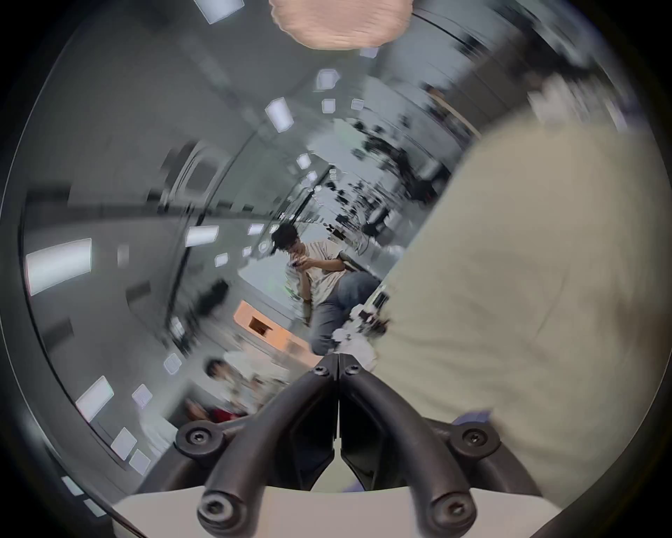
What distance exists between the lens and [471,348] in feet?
1.052

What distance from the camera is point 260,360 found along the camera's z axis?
1887 millimetres

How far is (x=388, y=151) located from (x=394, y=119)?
91.4cm

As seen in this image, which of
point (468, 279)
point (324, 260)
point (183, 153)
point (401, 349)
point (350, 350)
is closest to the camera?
point (468, 279)

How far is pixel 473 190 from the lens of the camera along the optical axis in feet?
2.149

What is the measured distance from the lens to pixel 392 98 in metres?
2.046

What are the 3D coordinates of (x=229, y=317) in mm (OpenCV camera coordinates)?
(-4054, 1835, 6718)

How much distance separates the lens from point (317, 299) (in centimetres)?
147.1

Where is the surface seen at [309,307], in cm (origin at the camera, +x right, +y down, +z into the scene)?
(-21.5, 30.9, 158.3)

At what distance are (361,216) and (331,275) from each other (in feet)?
9.570

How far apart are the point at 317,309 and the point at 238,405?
1.708m

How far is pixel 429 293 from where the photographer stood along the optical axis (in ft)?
1.924

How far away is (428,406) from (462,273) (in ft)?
1.180

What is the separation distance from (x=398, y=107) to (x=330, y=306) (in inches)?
114.77

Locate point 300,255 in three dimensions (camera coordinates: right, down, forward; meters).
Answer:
(-0.294, -0.115, 1.602)

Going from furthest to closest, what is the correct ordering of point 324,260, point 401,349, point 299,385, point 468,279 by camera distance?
point 324,260, point 401,349, point 468,279, point 299,385

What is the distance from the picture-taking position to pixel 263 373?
68.47 inches

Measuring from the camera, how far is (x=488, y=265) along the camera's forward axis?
403mm

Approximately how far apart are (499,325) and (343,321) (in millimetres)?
1094

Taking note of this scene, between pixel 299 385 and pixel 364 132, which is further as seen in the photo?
pixel 364 132

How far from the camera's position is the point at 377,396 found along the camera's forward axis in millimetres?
68

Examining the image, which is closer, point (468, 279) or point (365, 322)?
point (468, 279)
